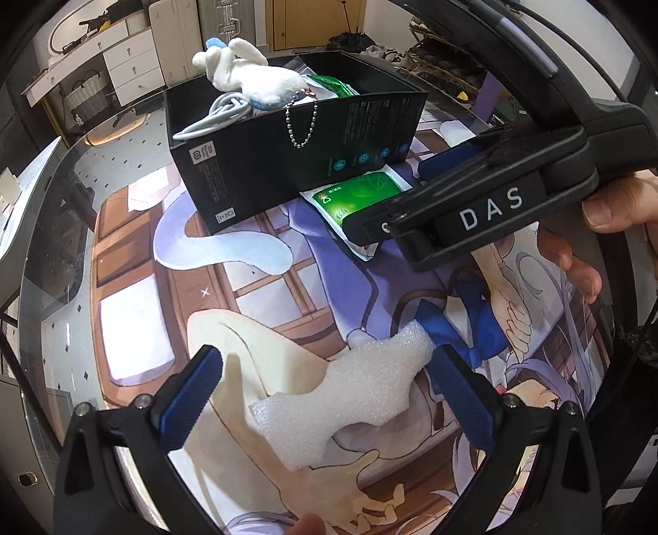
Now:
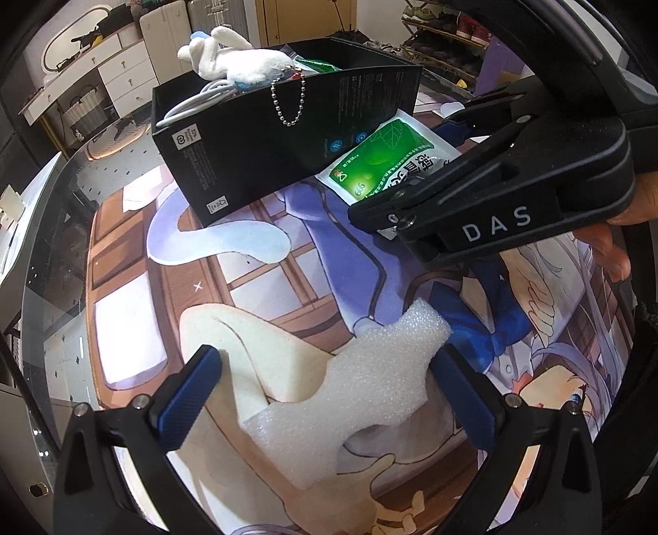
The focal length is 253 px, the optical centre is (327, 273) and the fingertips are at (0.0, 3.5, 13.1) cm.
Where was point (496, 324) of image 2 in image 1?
[475, 340]
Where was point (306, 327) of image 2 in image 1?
[305, 335]
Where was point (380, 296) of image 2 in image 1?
[371, 311]
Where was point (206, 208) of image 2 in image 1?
[215, 217]
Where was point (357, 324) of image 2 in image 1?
[351, 335]
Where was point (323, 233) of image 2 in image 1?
[322, 249]
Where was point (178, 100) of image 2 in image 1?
[195, 114]
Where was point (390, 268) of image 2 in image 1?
[381, 286]
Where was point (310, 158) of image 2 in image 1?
[315, 176]
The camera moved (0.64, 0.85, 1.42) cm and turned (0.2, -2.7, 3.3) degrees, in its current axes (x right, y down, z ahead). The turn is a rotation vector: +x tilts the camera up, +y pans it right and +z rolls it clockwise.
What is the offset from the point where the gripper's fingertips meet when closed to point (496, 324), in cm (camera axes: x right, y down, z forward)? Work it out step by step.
Same point in image 1: (475, 340)
Lens distortion: noticeable, but triangulation still works here
With the camera's turn undone = (475, 340) rotated by (-0.2, 2.7, -3.3) degrees = (495, 334)
Parallax in y = 334 - 324 = 10 px
Pixels from centre = 334 - 273 = 61 px
Depth = (focal length × move down - pixels from centre × move ahead) / parallax = (253 × 0.85 - 61 × 1.42) / 10 = (215.05 - 86.62) / 10 = 128.43 / 10 = 12.8 cm
Right of the camera ≈ 10.4 cm
Down from the camera ≈ 3.1 cm
From the fingertips = (right, down, depth) - fingertips = (10.4, 3.1, 12.8) - (0.0, 3.5, 13.1) = (10.4, -0.4, -0.3) cm
Between the fingers? no
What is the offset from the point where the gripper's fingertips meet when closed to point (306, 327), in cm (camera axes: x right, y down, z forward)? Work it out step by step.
Same point in image 1: (305, 335)
Lens distortion: small
With the camera's turn undone = (305, 335) rotated by (-0.2, 2.7, -3.3) degrees = (321, 337)
Parallax in x = 321 - 306 = 15 px
Pixels from centre = 321 - 327 = -6 px
Depth = (focal length × move right - pixels from centre × move ahead) / parallax = (253 × 0.64 - (-6) × 1.42) / 15 = (161.92 - (-8.52)) / 15 = 170.44 / 15 = 11.4 cm
Right of the camera = (x - centre x) × depth / focal length = (306 - 327) × 11.4 / 253 = -0.9 cm
Down from the camera = (y - centre y) × depth / focal length = (327 - 273) × 11.4 / 253 = 2.4 cm
From the fingertips = (right, down, depth) - fingertips = (-0.9, 2.4, 11.4) - (0.0, 3.5, 13.1) = (-0.9, -1.1, -1.7) cm
Between the fingers? maybe
